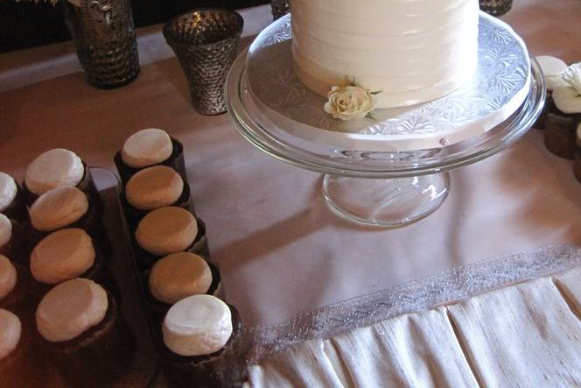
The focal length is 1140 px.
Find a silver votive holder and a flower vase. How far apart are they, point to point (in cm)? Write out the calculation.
Silver votive holder: at (206, 53), depth ≈ 118.4 cm
Flower vase: at (106, 31), depth ≈ 123.5 cm
Difference in the image plane ≈ 12.0 cm
Depth difference = 123.5 − 118.4 = 5.1 cm
Distance = √(difference in the image plane² + depth difference²) = √(12.0² + 5.1²) = 13.0 cm
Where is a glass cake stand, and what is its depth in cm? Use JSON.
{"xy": [388, 139], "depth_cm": 98.3}
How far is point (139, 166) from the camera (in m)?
1.067
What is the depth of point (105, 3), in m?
1.212
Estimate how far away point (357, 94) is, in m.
0.989
